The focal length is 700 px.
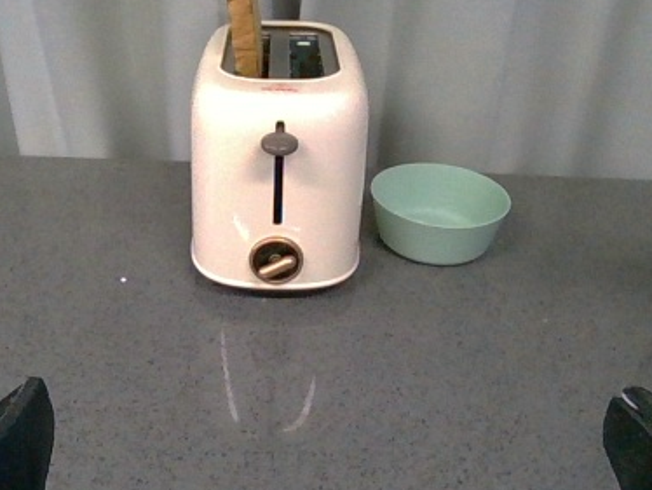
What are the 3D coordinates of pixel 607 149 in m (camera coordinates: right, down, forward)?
(0.303, -0.103, 0.783)

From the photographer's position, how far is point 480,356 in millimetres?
504

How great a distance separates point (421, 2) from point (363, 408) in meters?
0.41

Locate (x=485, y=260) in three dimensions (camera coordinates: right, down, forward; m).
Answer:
(0.138, 0.014, 0.622)

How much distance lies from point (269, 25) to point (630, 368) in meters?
0.42

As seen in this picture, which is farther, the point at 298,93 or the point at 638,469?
the point at 298,93

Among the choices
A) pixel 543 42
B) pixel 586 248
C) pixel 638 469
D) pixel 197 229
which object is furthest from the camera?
pixel 543 42

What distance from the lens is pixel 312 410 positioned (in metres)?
0.44

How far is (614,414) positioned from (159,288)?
47.9cm

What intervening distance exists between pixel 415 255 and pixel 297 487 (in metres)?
0.26

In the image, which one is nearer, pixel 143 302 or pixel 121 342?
pixel 121 342

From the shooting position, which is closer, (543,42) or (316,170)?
(316,170)

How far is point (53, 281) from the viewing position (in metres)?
0.55

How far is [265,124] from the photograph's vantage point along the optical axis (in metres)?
0.46

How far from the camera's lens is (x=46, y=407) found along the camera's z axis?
0.10m

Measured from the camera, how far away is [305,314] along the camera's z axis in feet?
1.75

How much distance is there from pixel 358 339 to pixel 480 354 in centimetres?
8.7

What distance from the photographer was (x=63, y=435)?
1.333ft

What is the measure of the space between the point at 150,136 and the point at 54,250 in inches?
8.62

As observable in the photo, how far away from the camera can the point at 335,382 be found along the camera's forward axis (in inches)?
18.40

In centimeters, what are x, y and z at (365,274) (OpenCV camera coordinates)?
(3.2, 2.5, 58.8)

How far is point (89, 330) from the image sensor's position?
49.6cm

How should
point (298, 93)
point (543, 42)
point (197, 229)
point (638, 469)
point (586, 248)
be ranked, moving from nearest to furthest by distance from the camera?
point (638, 469)
point (298, 93)
point (197, 229)
point (586, 248)
point (543, 42)
